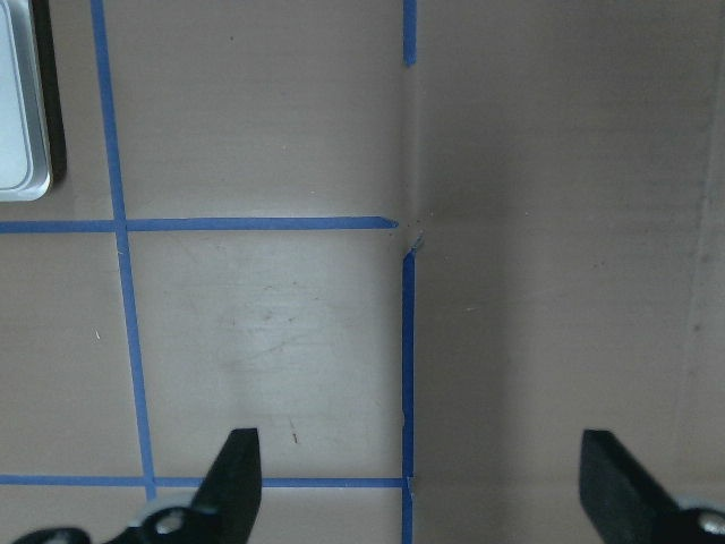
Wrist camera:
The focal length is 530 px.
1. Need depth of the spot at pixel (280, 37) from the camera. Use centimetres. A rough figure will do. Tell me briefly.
Somewhere near 40 centimeters.
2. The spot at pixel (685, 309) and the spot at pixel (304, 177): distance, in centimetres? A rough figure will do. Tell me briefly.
About 34 centimeters apart.
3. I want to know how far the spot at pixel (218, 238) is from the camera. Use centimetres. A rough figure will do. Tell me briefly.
43 centimeters from the camera.
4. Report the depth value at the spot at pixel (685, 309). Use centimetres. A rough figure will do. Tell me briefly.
45 centimeters, roughly.
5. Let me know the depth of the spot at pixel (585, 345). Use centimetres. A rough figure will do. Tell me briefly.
Maybe 45 centimeters.
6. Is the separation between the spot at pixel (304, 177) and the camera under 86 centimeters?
Yes.
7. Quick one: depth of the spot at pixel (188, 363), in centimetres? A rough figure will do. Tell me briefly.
I'd estimate 46 centimeters.
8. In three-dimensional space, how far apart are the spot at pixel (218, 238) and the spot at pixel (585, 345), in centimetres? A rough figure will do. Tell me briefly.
~32 centimeters
